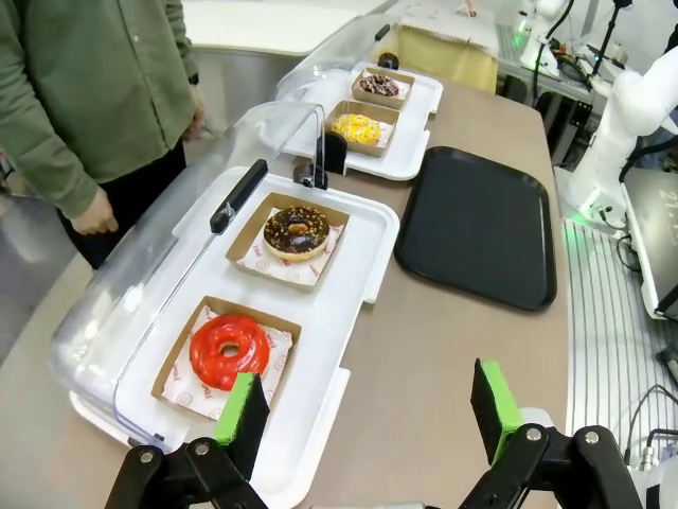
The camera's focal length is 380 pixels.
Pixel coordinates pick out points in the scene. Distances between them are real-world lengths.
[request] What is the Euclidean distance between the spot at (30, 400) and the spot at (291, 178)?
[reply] Around 131 cm
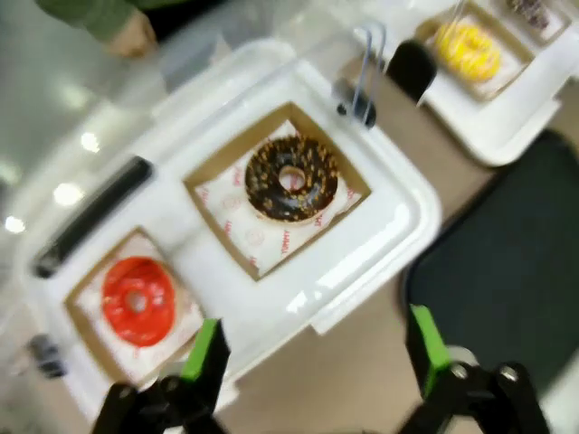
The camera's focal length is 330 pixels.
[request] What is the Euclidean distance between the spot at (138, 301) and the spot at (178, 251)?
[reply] Around 7 cm
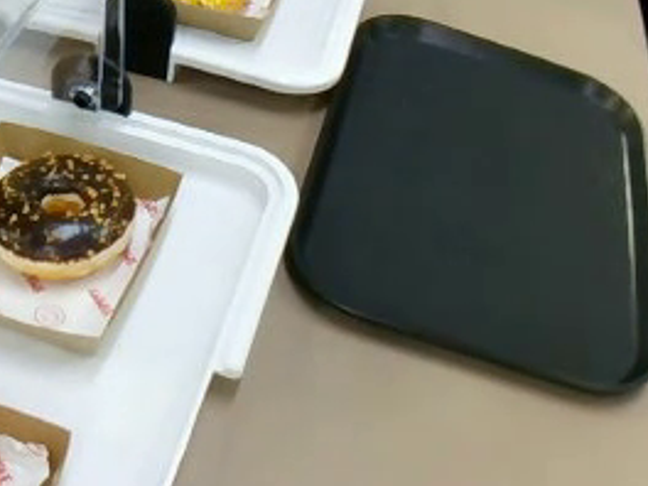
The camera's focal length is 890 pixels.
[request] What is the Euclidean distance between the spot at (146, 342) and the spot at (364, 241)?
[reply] Around 17 cm
